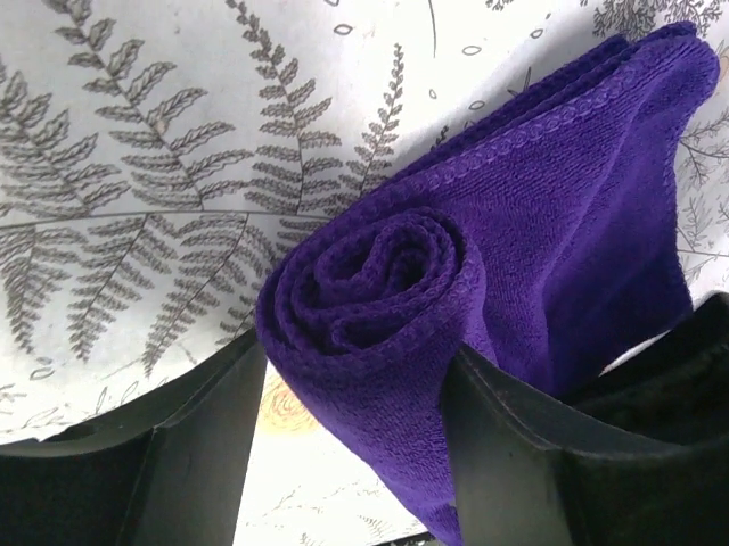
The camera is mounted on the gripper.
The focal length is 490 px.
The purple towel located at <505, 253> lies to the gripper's right.
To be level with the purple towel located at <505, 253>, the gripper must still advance 23 millimeters.
